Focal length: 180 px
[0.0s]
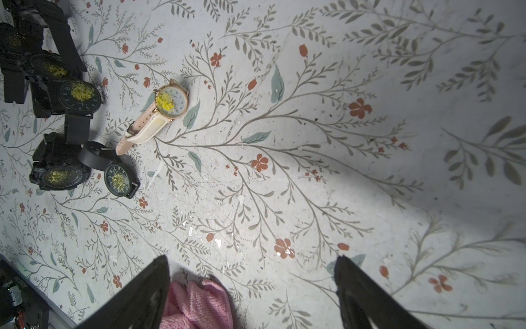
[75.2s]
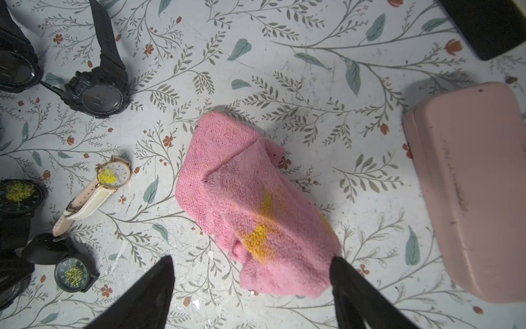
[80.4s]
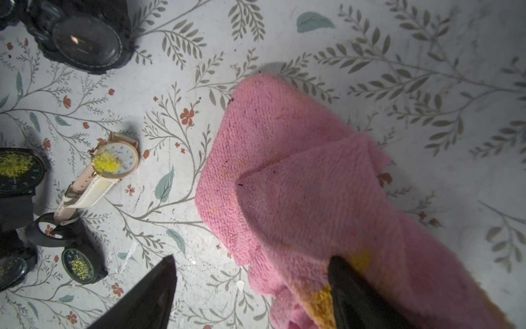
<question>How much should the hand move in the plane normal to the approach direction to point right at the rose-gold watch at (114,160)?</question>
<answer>0.115 metres to the left and 0.022 metres up.</answer>
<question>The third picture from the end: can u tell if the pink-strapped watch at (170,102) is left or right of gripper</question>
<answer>left</answer>
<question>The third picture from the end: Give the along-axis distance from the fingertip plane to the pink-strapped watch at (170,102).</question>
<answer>That'd be 0.130 metres.</answer>
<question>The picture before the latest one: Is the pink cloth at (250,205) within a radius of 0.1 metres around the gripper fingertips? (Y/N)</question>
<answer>Y</answer>
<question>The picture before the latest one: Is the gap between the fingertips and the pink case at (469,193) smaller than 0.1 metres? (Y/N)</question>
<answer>N</answer>
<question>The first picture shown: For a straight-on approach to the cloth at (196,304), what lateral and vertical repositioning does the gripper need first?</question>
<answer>You'd go 0.059 metres to the left and 0.113 metres down.</answer>
